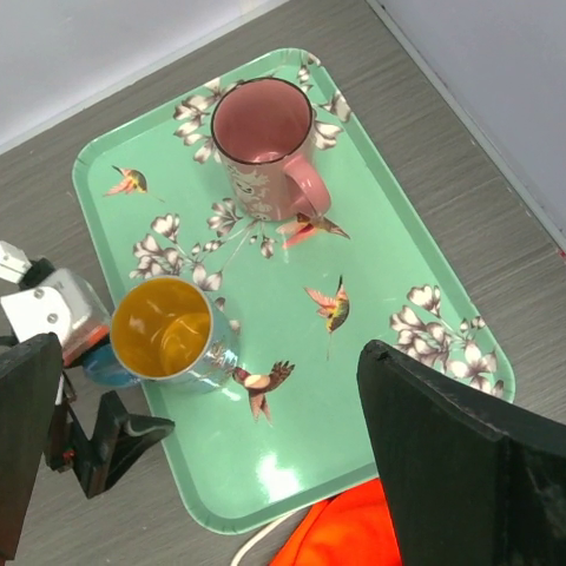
tool tip to the pink cup (m) ... 0.354
camera-to-teal floral tray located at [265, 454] distance (m) ... 0.464
fingertip-to-teal floral tray lateral offset (m; count right as positive) ... 0.048
